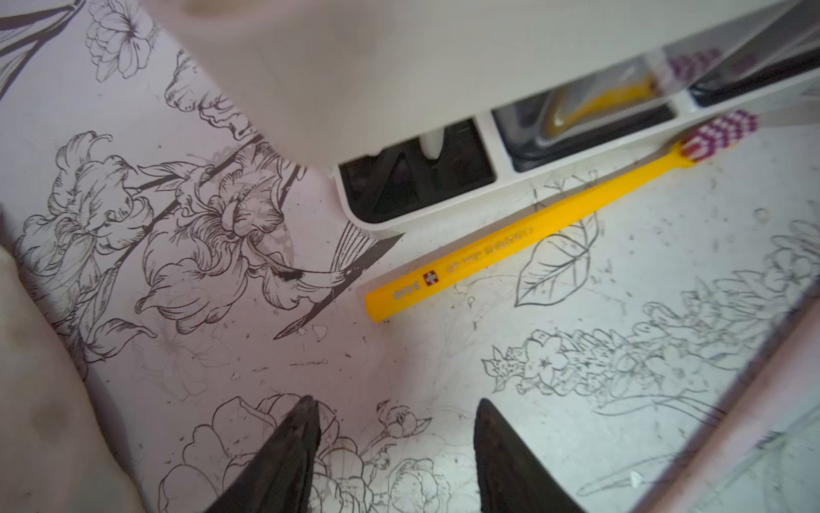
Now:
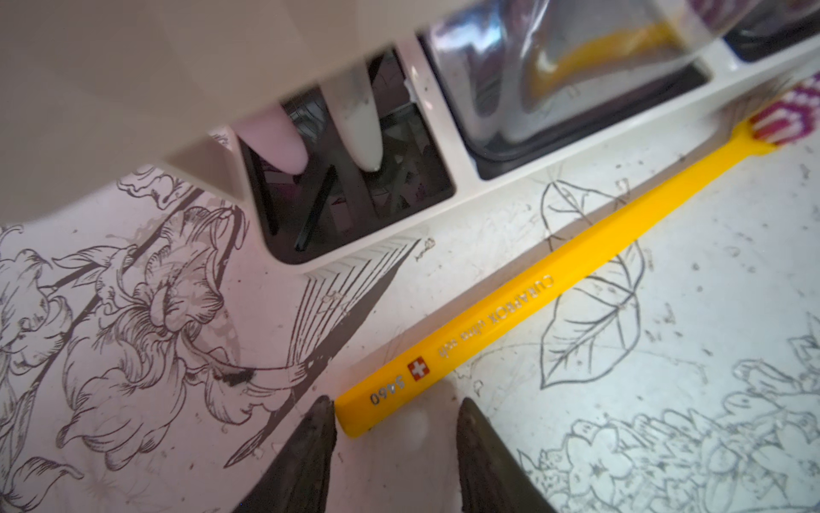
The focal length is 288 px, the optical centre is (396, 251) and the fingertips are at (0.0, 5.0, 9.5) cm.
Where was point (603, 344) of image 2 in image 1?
[562, 281]
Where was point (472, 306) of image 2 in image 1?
[474, 242]
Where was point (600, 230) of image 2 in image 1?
[571, 201]
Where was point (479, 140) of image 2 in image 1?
[516, 144]
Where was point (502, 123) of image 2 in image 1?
[536, 134]
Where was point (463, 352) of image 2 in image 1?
[463, 271]
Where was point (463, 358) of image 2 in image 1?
[463, 276]
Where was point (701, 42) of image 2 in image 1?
[673, 89]
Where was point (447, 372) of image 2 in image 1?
[450, 284]
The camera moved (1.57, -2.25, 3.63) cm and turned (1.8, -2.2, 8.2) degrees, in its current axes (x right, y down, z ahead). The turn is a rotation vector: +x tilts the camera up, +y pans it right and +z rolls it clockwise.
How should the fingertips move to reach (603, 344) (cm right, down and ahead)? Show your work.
In image 1: (562, 281)
Lens distortion: small
With the camera's turn undone = (562, 281) rotated by (-1.8, 2.2, -8.2) degrees = (581, 266)
Disparity in y = 266 - 344 = -78 px
Pixels from centre = 266 - 251 = 15 px
Depth = (focal length * move down - pixels from centre * move ahead) / disparity = (288 * (-2.25) - 15 * 3.63) / (-78) = (-648 - 54.45) / (-78) = -702.45 / (-78) = 9.0 cm
Right of the camera ≈ 6.5 cm
Down from the camera ≈ 2.7 cm
Offset = (right, down, depth) - fingertips = (6.5, 2.7, 9.0) - (0.0, 5.0, 9.5) = (6.5, -2.3, -0.5) cm
Between the fingers? no
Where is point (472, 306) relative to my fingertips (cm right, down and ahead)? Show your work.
In image 1: (474, 242)
Lens distortion: small
With the camera's turn undone = (474, 242) rotated by (-1.8, 2.2, -8.2) degrees = (484, 239)
Disparity in y = 239 - 306 = -67 px
Pixels from centre = 239 - 251 = -12 px
Depth = (focal length * move down - pixels from centre * move ahead) / disparity = (288 * (-2.25) - (-12) * 3.63) / (-67) = (-648 - (-43.56)) / (-67) = -604.44 / (-67) = 9.0 cm
Right of the camera = (x - centre x) * depth / focal length = (472 - 396) * 9.0 / 288 = 2.4 cm
Down from the camera = (y - centre y) * depth / focal length = (306 - 251) * 9.0 / 288 = 1.7 cm
Offset = (right, down, depth) - fingertips = (2.4, 1.7, 9.0) - (0.0, 5.0, 9.5) = (2.4, -3.3, -0.5) cm
Between the fingers? no
